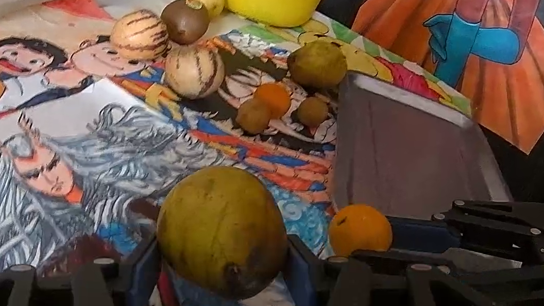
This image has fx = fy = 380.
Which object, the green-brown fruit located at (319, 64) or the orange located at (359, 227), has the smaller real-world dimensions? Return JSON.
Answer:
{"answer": "orange"}
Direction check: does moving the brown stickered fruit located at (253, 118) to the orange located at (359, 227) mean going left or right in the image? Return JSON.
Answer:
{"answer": "right"}
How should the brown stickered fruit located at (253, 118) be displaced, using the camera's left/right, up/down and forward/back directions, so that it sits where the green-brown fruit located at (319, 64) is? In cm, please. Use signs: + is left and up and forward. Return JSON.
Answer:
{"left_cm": -7.8, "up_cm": 6.6, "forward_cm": 8.7}
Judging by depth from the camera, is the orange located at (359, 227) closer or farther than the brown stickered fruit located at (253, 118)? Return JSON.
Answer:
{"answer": "closer"}
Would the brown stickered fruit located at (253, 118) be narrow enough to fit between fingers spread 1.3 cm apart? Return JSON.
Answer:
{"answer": false}
